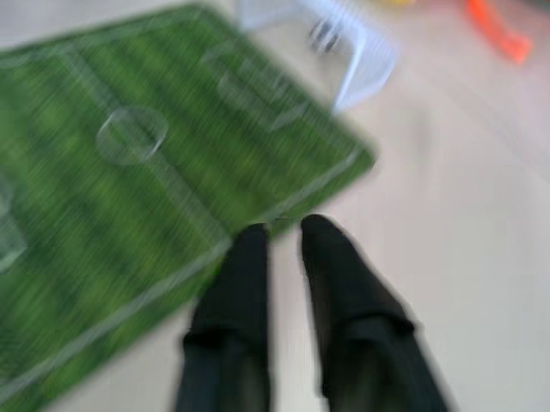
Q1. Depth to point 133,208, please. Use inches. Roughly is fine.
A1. 7

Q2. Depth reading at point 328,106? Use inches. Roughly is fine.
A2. 9

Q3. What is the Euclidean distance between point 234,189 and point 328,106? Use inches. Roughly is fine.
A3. 4

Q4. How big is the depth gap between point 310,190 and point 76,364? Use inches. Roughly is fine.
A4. 2

